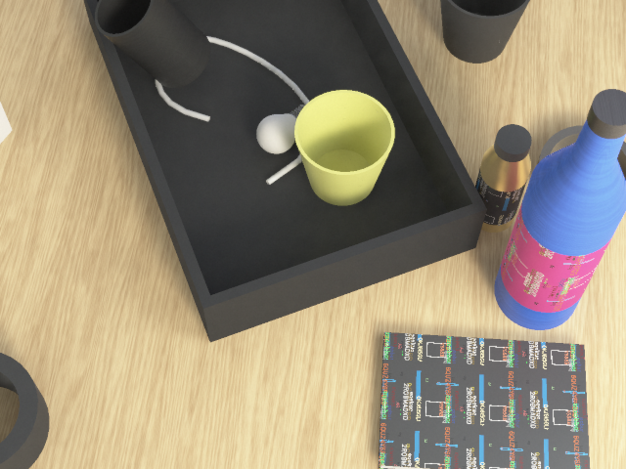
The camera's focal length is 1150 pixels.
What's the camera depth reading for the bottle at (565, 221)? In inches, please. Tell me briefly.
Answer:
Looking through the camera, the bottle at (565, 221) is about 33.9 inches away.
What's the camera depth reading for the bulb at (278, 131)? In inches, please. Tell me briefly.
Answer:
Looking through the camera, the bulb at (278, 131) is about 42.5 inches away.
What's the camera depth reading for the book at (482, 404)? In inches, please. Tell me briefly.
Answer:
Looking through the camera, the book at (482, 404) is about 38.7 inches away.
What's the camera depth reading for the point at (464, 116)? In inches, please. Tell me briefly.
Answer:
Looking through the camera, the point at (464, 116) is about 44.7 inches away.
